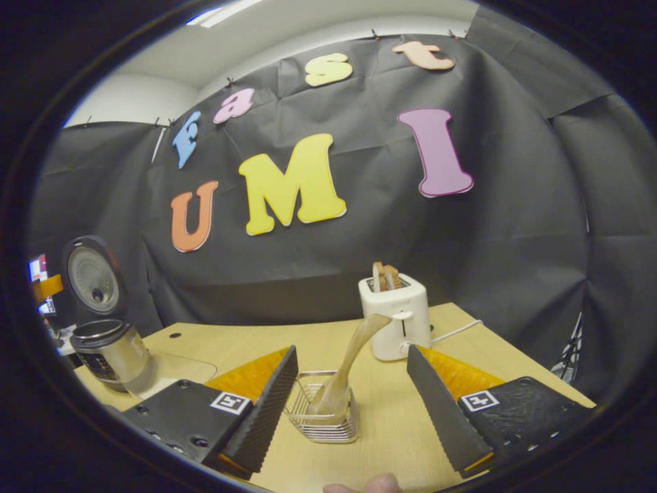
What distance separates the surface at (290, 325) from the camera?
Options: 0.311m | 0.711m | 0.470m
0.711m
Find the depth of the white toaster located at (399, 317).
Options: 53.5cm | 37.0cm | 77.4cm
37.0cm
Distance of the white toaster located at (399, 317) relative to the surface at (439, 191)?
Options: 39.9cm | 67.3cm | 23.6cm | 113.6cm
39.9cm
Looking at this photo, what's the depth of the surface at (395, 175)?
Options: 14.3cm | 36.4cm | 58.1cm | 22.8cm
58.1cm
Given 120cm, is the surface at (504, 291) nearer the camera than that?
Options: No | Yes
Yes
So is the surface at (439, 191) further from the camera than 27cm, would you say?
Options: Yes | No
Yes
